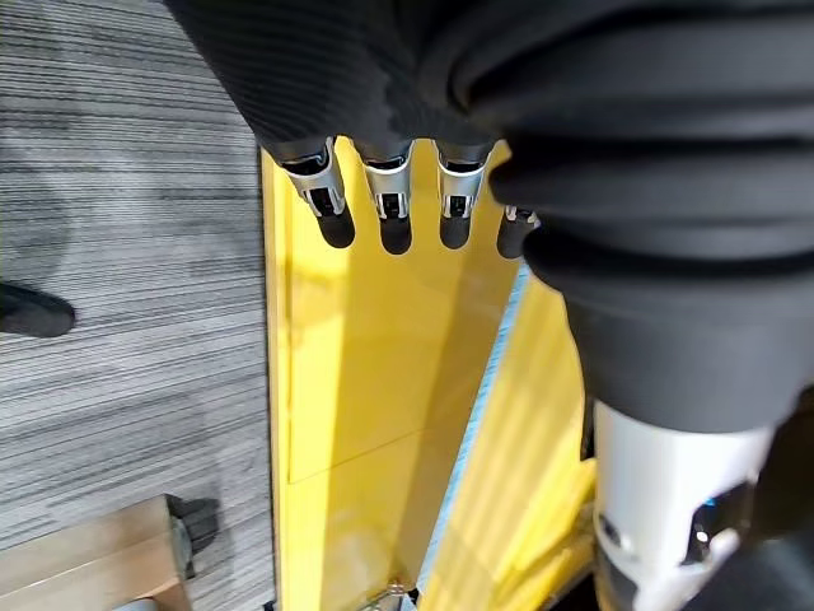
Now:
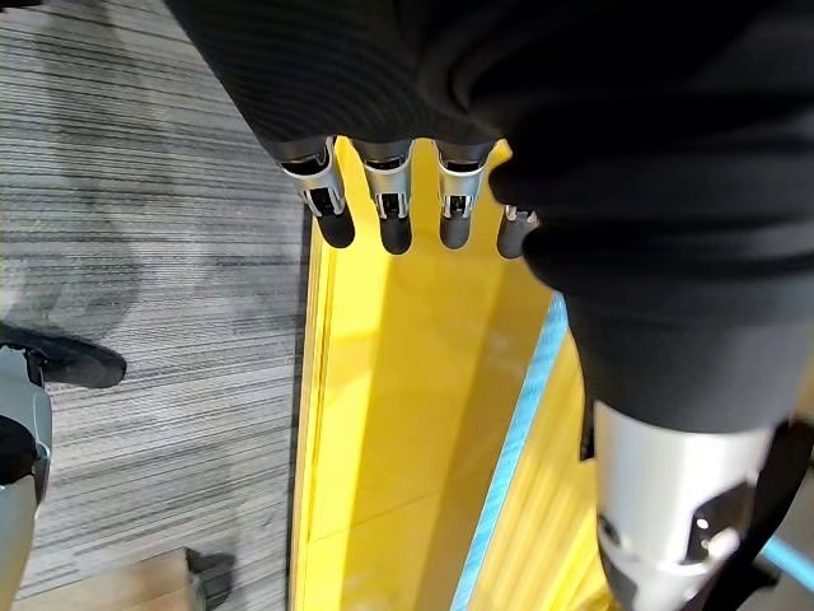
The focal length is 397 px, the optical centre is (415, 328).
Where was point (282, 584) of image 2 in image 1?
[269, 524]
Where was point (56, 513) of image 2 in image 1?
[22, 467]
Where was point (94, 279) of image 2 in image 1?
[23, 216]
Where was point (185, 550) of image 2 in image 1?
[165, 497]
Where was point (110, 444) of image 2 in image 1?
[70, 396]
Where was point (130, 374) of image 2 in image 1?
[81, 322]
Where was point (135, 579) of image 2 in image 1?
[116, 527]
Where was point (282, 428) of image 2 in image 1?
[257, 375]
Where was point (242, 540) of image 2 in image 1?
[224, 485]
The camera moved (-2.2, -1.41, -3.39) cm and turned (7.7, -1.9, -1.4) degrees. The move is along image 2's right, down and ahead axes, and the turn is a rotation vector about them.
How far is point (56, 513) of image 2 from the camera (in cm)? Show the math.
Match in image 1: (22, 467)
Lens distortion: small
With the camera's turn undone = (22, 467) rotated by (-7.7, 1.9, 1.4) degrees = (22, 514)
Shift in x = 22 − 56 = -34 px
Pixels from centre = 22 − 415 = -393 px
Depth = (focal length × move right − pixels from centre × move ahead) / shift = (397 × (-2.2) − (-393) × (-3.39)) / (-34) = (-873.4 − 1332.27) / (-34) = -2205.67 / (-34) = 64.9 cm
